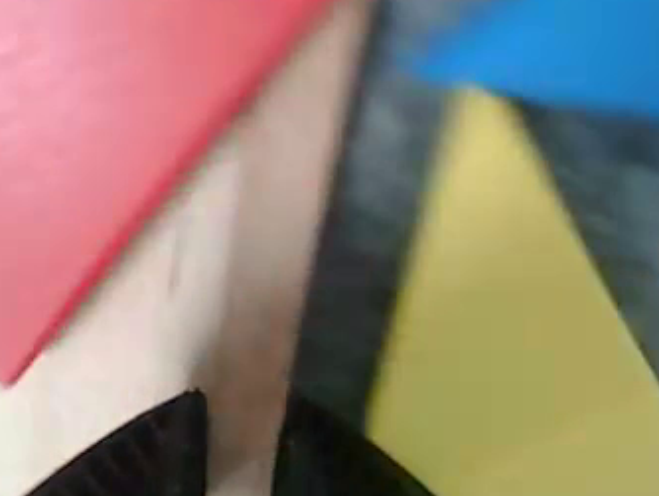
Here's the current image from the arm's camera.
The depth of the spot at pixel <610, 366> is 11.2 cm.
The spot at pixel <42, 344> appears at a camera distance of 11.0 cm.
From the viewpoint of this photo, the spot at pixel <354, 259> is 11.6 cm away.
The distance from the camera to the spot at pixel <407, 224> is 11.5 cm.
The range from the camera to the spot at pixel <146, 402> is 12.1 cm.
